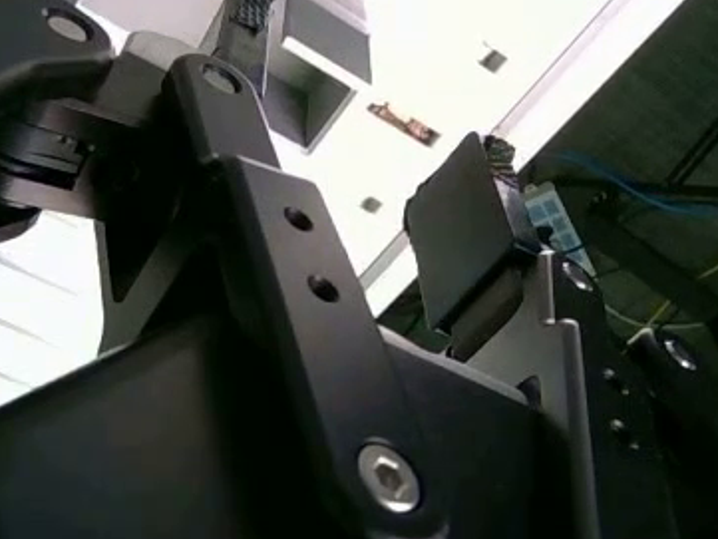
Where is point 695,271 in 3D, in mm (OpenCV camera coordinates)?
(589, 4, 1435)

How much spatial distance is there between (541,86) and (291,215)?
23.8 cm

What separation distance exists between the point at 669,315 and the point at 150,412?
1.545 m

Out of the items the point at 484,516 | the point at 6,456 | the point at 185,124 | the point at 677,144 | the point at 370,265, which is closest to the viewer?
the point at 6,456

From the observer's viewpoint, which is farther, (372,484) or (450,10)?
(450,10)

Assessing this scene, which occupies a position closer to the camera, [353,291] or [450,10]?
[353,291]

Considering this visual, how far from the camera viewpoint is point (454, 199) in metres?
0.159

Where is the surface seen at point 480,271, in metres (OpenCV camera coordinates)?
(0.021, 0.000, 0.142)

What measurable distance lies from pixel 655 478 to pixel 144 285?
6.8 cm

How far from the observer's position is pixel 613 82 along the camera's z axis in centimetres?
118.0

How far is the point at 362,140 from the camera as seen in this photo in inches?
12.82

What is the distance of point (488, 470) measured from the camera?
8.9 cm

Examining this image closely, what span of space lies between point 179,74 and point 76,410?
0.062 m

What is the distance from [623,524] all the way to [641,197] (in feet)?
4.137

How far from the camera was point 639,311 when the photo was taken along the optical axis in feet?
4.892

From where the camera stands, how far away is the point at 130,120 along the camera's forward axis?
0.111 metres

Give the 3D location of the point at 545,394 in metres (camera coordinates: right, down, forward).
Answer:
(0.024, 0.016, 0.103)

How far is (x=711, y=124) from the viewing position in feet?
4.053

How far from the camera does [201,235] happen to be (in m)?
0.095

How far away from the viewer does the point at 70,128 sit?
108 mm

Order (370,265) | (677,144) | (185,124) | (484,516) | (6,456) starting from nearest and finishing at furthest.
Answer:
(6,456) < (484,516) < (185,124) < (370,265) < (677,144)

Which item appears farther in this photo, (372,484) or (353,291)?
(353,291)

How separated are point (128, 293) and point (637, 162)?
127.0 cm
